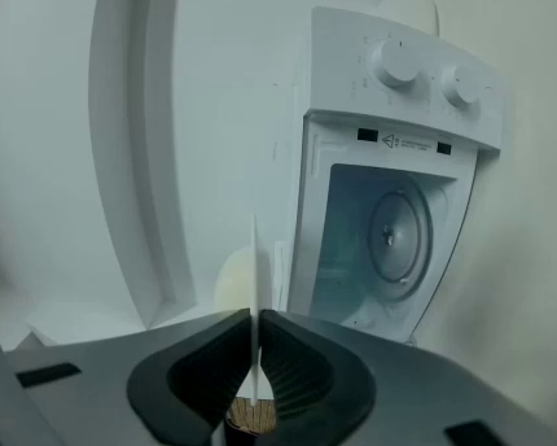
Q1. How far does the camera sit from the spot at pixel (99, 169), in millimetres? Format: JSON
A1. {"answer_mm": 373}

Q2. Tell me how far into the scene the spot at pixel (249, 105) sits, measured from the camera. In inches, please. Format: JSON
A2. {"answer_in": 18.4}

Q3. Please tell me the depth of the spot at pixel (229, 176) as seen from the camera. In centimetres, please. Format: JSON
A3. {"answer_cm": 54.0}

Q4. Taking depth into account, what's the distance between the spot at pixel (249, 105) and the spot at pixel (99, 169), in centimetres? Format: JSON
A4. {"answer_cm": 43.0}

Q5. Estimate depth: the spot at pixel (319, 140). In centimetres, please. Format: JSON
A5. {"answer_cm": 18.6}

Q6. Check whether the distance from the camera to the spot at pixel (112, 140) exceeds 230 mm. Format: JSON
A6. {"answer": true}

